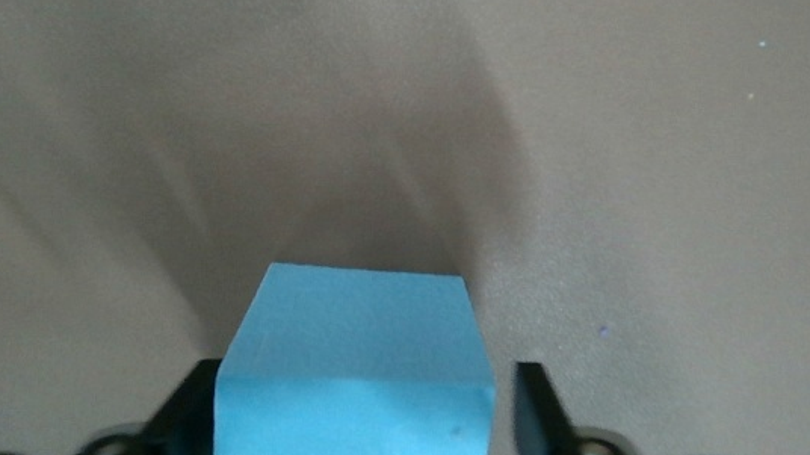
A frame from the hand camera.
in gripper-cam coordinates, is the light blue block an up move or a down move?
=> up
